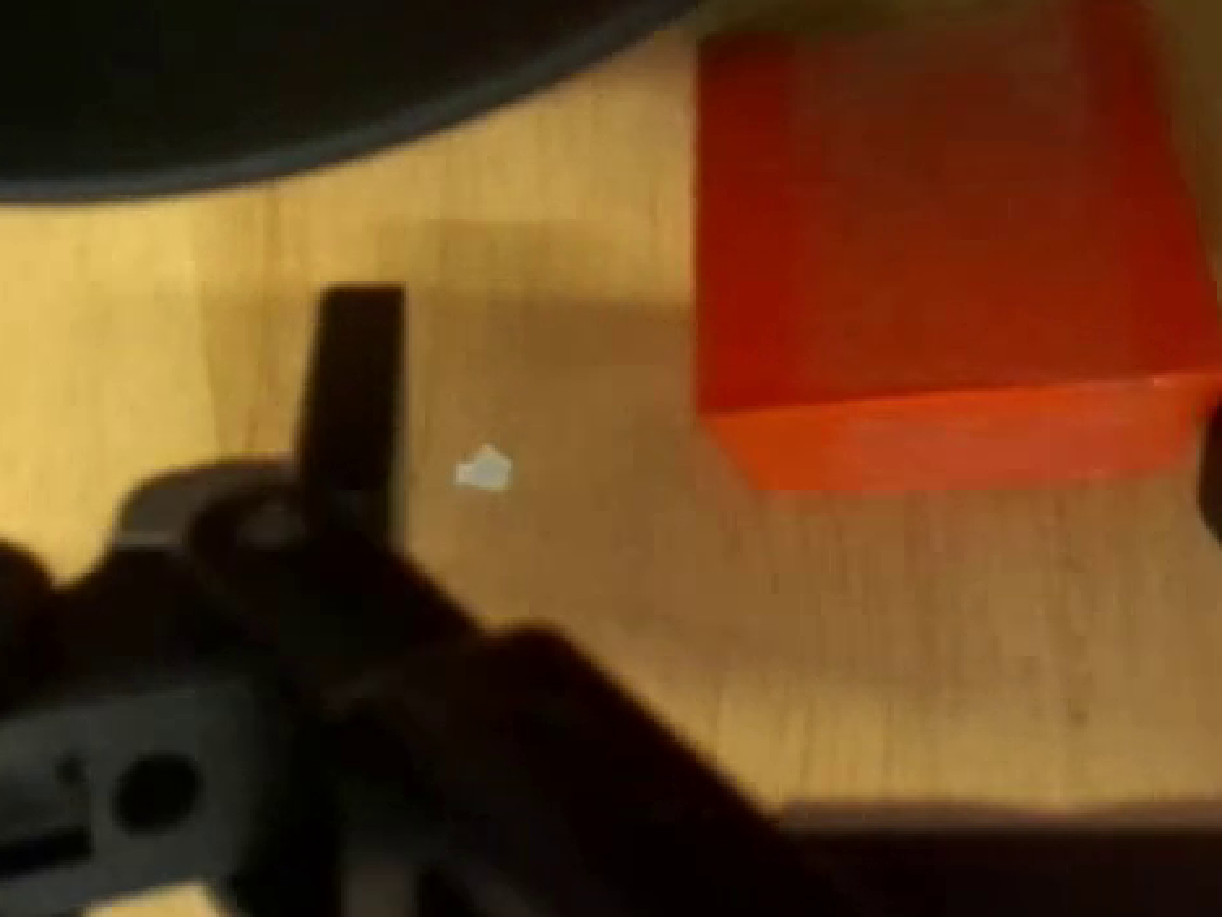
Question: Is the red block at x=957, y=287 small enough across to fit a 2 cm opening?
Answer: No

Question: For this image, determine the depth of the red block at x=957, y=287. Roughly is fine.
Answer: 15 cm

